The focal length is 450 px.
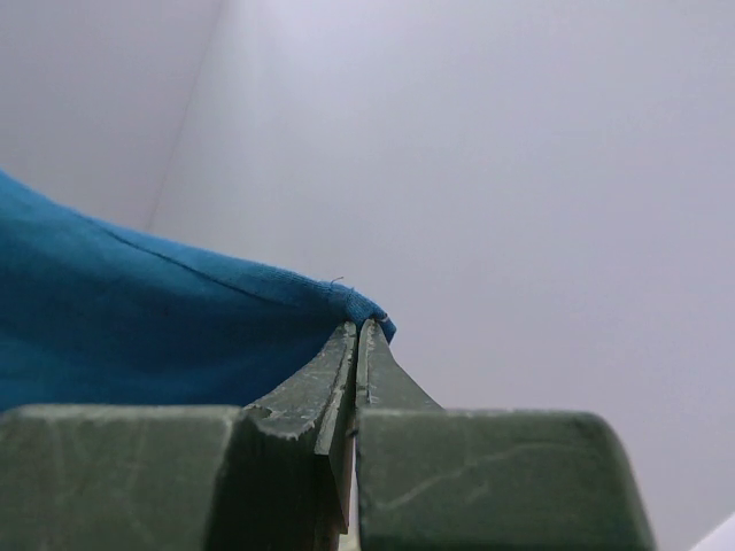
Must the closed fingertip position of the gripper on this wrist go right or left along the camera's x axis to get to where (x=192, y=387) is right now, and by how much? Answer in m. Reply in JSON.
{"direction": "left", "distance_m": 0.068}

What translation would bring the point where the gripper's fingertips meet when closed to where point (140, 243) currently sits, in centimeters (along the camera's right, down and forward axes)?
(-8.6, -3.0, 2.5)

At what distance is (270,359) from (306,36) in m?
0.794

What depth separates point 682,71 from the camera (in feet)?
1.733

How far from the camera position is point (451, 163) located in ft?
2.308

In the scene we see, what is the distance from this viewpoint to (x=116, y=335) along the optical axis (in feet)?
0.597

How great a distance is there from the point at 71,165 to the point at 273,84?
0.423m

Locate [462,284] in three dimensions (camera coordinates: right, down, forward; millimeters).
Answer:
(138, 18, 727)

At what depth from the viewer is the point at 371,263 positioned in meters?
0.805

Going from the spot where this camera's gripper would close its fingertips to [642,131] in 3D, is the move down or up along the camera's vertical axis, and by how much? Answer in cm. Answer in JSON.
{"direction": "up", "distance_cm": 19.6}

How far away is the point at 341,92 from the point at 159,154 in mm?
483

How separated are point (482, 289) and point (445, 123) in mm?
266

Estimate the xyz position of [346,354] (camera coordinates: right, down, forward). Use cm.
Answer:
(-0.7, 2.0, 11.1)

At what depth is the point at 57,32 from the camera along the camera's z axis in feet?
2.376

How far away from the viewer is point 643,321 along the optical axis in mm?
598

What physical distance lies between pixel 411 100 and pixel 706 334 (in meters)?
0.530

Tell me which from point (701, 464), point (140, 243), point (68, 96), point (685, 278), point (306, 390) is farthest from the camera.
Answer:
point (68, 96)

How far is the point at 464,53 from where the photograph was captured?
66.5 centimetres

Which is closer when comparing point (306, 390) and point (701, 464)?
point (306, 390)

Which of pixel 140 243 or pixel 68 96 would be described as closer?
pixel 140 243

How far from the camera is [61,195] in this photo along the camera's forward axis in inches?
34.71

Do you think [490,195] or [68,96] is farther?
[68,96]

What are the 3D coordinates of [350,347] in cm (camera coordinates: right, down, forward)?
(-0.7, 1.9, 11.8)

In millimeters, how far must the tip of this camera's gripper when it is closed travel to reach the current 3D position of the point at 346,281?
690

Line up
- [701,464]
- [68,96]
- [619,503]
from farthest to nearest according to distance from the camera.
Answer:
1. [68,96]
2. [701,464]
3. [619,503]

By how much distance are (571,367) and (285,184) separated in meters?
0.598

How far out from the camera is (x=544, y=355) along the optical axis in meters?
0.678
